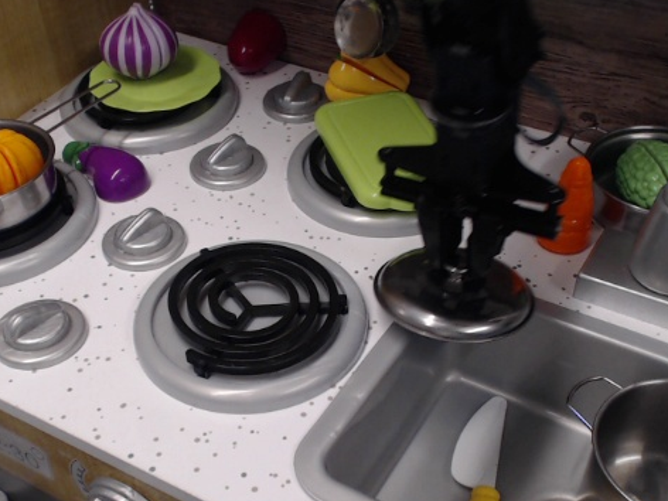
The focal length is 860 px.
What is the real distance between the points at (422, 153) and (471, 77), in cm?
7.3
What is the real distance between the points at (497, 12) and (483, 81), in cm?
3.6
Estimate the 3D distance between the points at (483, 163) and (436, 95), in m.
0.041
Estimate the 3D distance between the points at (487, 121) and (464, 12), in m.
0.051
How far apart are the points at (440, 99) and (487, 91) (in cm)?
2.6
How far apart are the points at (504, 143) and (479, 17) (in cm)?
6.9
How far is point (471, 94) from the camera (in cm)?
39.9
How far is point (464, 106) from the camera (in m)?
0.407
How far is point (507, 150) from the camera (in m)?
0.451
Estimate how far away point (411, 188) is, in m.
0.472
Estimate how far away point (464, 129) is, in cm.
40.6
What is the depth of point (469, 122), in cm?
40.2
